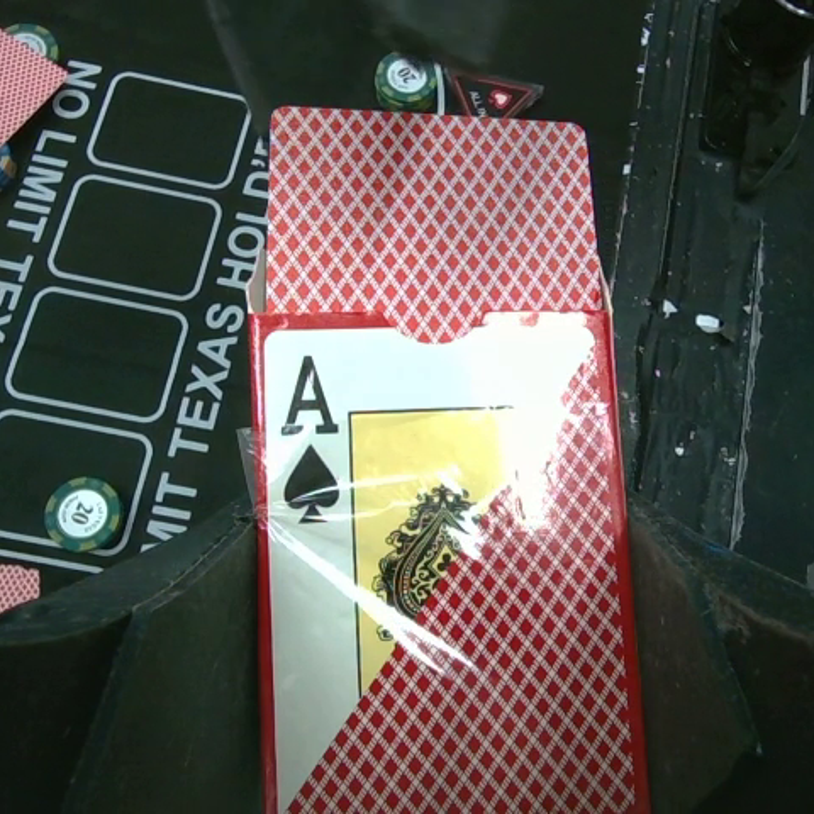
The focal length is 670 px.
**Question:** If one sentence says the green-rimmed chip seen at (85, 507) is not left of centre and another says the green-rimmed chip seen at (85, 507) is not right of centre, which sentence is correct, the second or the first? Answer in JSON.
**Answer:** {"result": "the second"}

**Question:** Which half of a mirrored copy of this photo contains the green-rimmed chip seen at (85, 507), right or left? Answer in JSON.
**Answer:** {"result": "right"}

